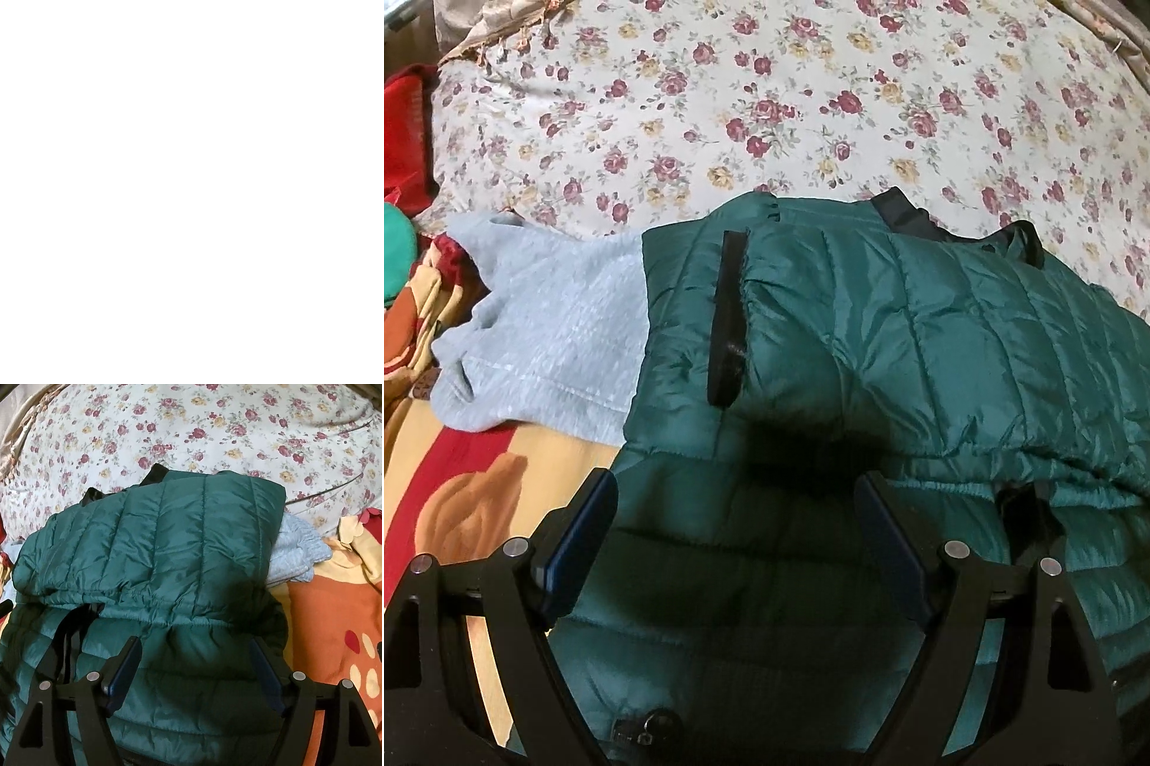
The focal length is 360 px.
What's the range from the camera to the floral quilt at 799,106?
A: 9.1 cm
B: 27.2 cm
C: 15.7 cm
B: 27.2 cm
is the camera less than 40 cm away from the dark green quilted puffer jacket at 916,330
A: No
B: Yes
B: Yes
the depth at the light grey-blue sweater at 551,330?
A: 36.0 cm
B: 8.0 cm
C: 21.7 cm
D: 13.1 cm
C: 21.7 cm
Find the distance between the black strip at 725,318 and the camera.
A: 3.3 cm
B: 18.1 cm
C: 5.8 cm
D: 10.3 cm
B: 18.1 cm
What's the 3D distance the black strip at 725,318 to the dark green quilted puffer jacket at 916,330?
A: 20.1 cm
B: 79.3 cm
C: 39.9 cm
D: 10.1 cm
D: 10.1 cm
